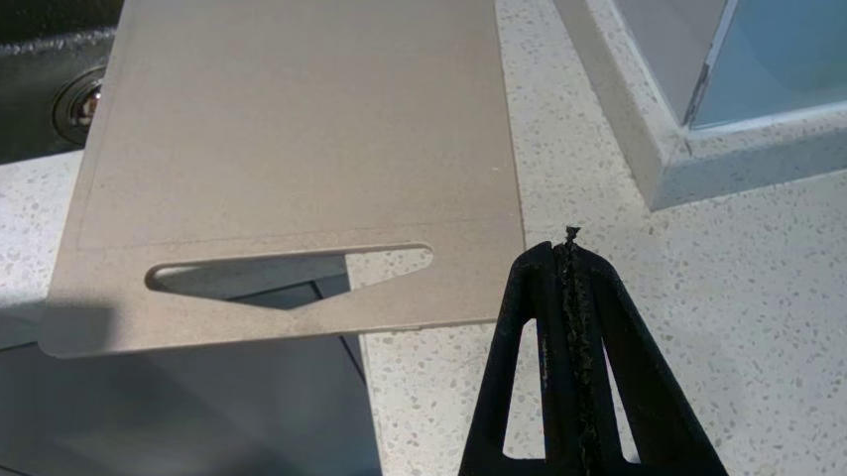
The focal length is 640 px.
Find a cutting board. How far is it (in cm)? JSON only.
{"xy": [302, 135], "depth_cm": 37.5}
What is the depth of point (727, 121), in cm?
32.4
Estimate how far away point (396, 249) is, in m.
0.343
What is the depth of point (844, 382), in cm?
30.8
